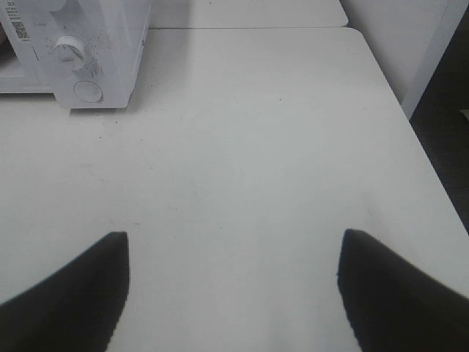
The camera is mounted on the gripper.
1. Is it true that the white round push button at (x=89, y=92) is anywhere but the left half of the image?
no
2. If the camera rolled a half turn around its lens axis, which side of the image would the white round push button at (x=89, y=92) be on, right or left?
right
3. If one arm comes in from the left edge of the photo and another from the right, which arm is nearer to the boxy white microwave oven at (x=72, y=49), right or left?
left
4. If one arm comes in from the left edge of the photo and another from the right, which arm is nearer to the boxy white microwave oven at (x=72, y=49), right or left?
left
